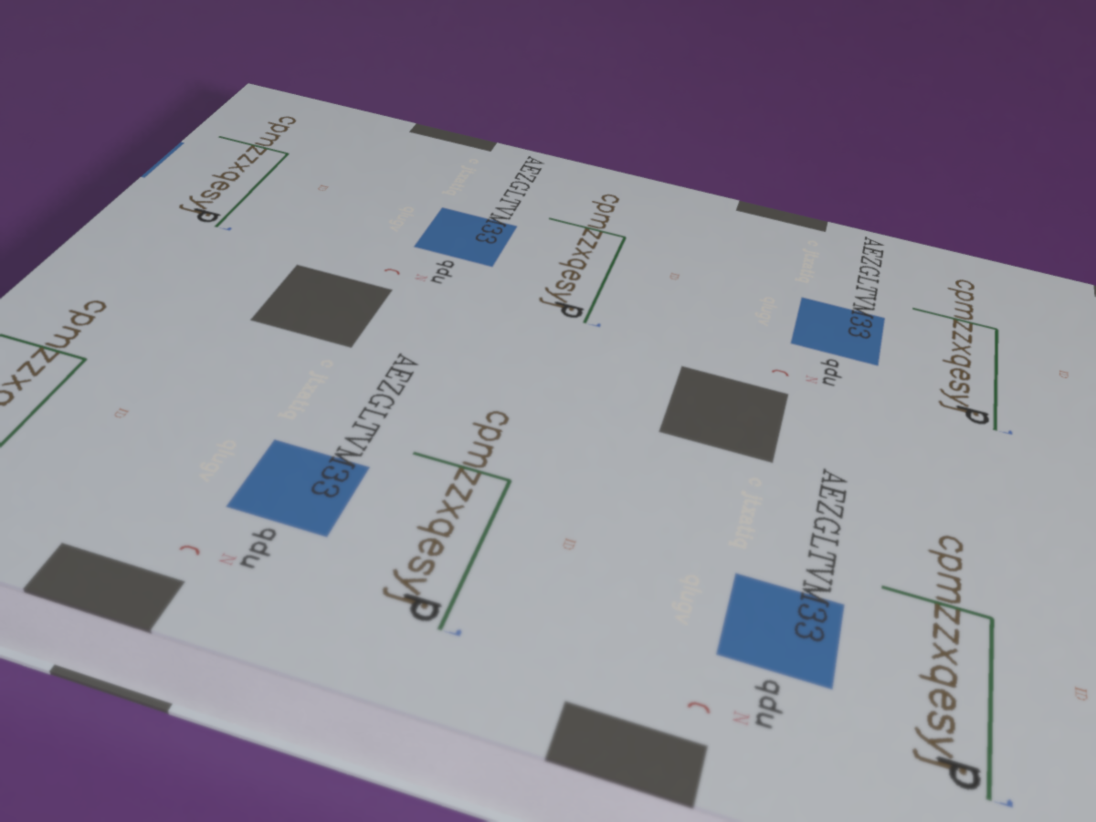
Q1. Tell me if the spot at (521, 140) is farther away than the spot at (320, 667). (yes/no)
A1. Yes.

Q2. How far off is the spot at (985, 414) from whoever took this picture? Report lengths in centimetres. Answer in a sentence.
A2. In camera coordinates, the spot at (985, 414) has a depth of 24.2 cm.

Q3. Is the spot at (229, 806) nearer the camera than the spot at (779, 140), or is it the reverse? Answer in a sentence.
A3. Of the spot at (229, 806) and the spot at (779, 140), the lower depth value goes to the spot at (229, 806).

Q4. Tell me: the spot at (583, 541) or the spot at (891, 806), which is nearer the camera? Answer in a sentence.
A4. For the spot at (583, 541) versus the spot at (891, 806), closer to the camera is the spot at (891, 806).

